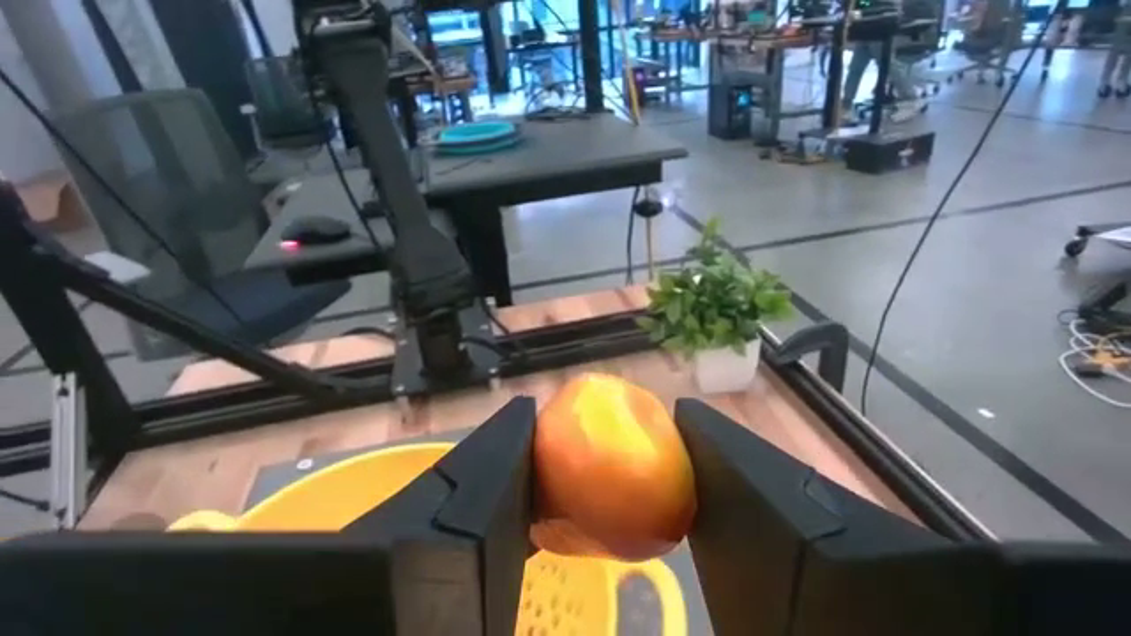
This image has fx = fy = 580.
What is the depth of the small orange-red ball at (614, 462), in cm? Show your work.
Actual size ~ 2.9 cm
Endpoints: (611, 556), (618, 376)
Size in the image = sqrt((618 - 611)**2 + (556 - 376)**2) = 180 px
Depth = focal length * actual size / size in the image = 580 * 2.9 / 180 = 9.3 cm
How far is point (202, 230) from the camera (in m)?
1.831
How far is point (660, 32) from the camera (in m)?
5.394
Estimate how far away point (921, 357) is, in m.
2.031
